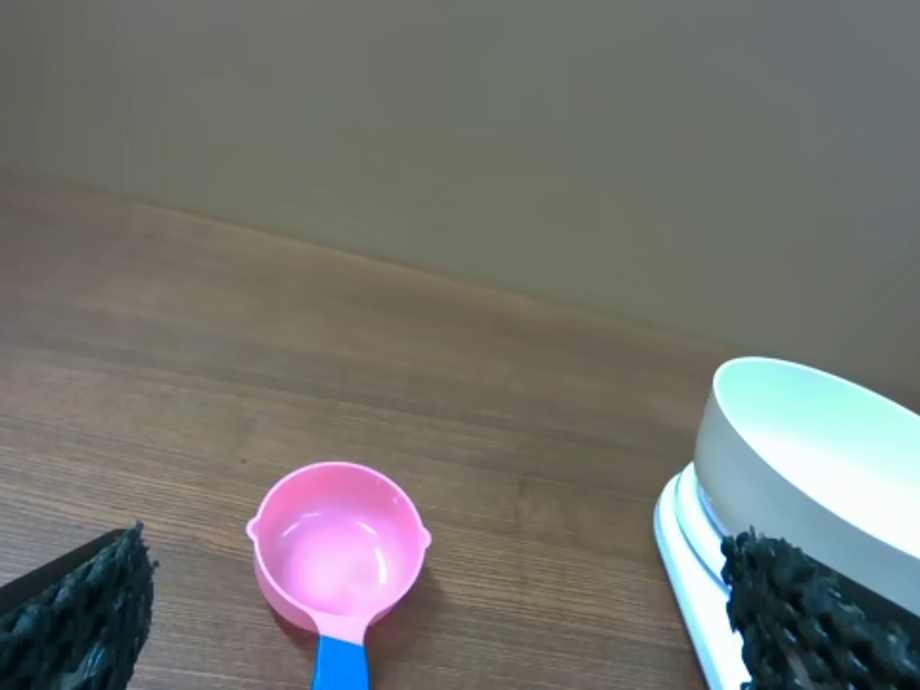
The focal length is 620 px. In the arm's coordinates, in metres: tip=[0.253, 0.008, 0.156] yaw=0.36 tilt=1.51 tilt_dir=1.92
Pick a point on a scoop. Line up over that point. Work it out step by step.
Scoop: pixel (340, 547)
Where the gripper would land: below the image
Error right in the image ≈ -0.014 m
Error up in the image ≈ 0.144 m
Image right, in the arm's axes = (cos(yaw), sin(yaw)) = (cos(0.36), sin(0.36)) = (0.936, 0.352)
Image up, in the arm's axes = (-sin(yaw), cos(yaw)) = (-0.352, 0.936)
Move = error right × image right + error up × image up = -0.014 × (0.936, 0.352) + 0.144 × (-0.352, 0.936) = (-0.064, 0.130) m
Target = tip + move = (0.253, 0.008) + (-0.064, 0.130) = (0.189, 0.138) m
Length of the move = √((-0.064)² + 0.130²) = 0.145 m
Already lined up (within 0.02 m)? 0.145 ≥ 0.02, so no
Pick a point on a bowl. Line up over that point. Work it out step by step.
Bowl: pixel (874, 487)
Where the gripper would land: below the image
Error right in the image ≈ 0.288 m
Error up in the image ≈ 0.214 m
Image right, in the arm's axes = (cos(yaw), sin(yaw)) = (cos(0.36), sin(0.36)) = (0.936, 0.352)
Image up, in the arm's axes = (-sin(yaw), cos(yaw)) = (-0.352, 0.936)
Move = error right × image right + error up × image up = 0.288 × (0.936, 0.352) + 0.214 × (-0.352, 0.936) = (0.194, 0.302) m
Target = tip + move = (0.253, 0.008) + (0.194, 0.302) = (0.447, 0.310) m
Length of the move = √(0.194² + 0.302²) = 0.359 m
Already lined up (within 0.02 m)? 0.359 ≥ 0.02, so no
